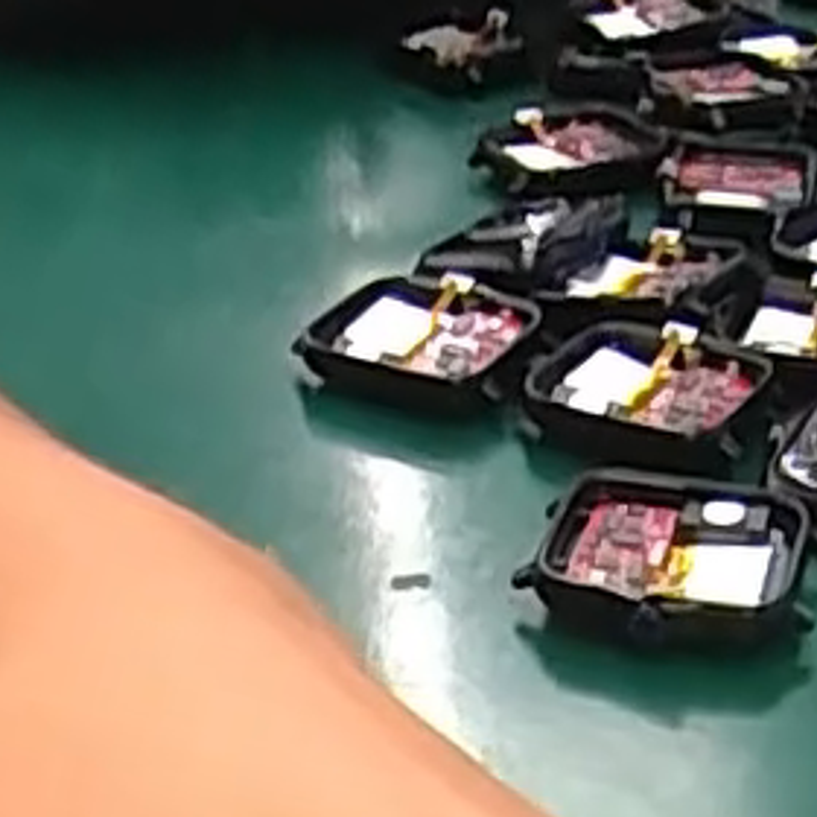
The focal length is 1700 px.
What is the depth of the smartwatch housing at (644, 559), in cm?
28.7
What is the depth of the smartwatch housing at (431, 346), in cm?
35.2
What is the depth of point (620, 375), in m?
0.33
